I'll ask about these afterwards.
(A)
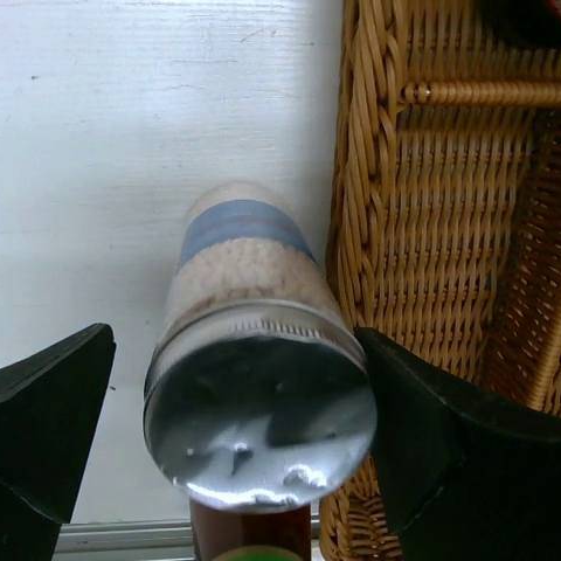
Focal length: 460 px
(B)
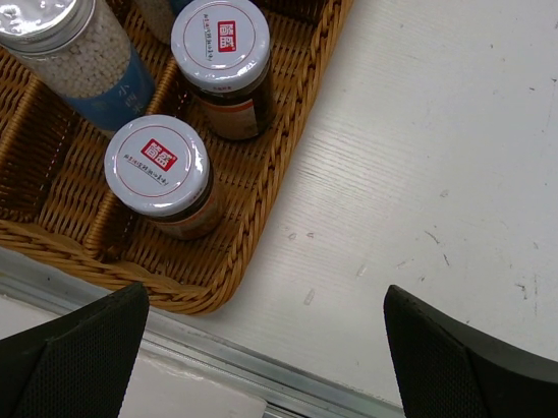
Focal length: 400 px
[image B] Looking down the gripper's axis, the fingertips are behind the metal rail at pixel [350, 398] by 0.030 meters.
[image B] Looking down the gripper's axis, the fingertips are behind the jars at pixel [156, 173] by 0.102 meters.
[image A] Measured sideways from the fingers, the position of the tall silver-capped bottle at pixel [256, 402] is 0.008 meters to the right.
